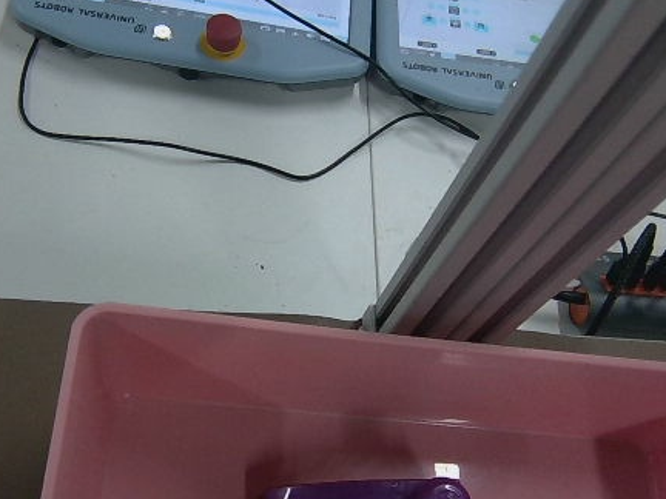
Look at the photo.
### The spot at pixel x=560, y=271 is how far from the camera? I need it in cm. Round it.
about 31 cm

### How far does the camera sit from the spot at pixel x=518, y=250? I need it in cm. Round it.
about 29 cm

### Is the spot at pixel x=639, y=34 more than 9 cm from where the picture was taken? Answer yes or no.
yes

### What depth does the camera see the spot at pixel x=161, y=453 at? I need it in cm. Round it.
about 36 cm

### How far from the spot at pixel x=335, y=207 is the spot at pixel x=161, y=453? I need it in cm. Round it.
about 28 cm

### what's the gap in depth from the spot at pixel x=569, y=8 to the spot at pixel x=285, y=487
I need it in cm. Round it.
about 14 cm

